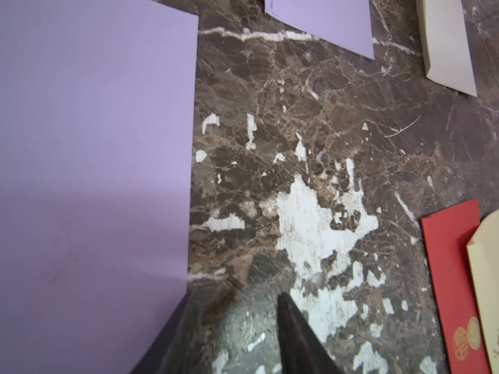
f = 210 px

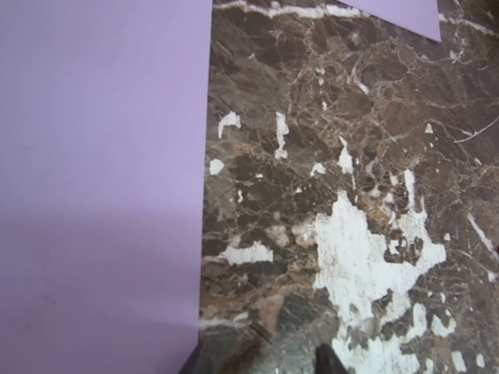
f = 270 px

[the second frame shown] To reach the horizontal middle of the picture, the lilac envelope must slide right.
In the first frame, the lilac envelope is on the left.
